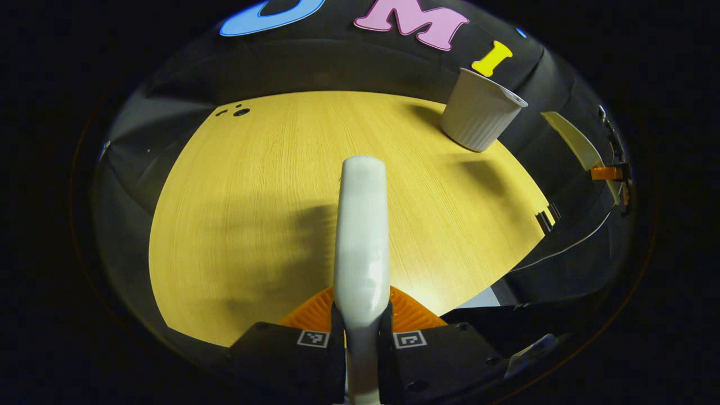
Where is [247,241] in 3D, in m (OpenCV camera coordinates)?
(-0.142, 0.050, 0.192)

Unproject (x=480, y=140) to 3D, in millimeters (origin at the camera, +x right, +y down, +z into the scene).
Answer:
(330, -204, 381)

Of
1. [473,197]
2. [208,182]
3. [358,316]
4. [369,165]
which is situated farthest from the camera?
[473,197]

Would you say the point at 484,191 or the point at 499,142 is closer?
the point at 484,191

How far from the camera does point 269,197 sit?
0.233 meters

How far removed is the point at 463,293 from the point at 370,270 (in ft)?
0.650

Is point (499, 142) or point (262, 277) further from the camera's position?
point (499, 142)

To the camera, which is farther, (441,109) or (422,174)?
(441,109)

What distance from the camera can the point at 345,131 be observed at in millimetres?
354

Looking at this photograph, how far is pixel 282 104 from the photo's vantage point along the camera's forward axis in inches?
15.80

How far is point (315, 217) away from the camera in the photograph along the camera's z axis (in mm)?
230

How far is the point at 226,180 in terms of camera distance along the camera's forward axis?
0.234m

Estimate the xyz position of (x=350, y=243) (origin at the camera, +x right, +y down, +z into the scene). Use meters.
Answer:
(-0.006, 0.025, 0.106)

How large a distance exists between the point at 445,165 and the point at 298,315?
1.255ft

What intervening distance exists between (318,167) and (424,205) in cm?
18.4

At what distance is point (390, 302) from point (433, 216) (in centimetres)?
19.9

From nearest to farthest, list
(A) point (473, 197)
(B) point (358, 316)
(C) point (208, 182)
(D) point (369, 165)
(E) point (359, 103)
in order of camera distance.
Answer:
(B) point (358, 316), (D) point (369, 165), (C) point (208, 182), (A) point (473, 197), (E) point (359, 103)

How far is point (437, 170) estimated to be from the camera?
0.331 meters

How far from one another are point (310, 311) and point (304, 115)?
443mm

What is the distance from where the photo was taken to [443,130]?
1.452 ft

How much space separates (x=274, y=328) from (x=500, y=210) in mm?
429

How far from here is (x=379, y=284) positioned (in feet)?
0.312

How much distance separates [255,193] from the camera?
232 millimetres
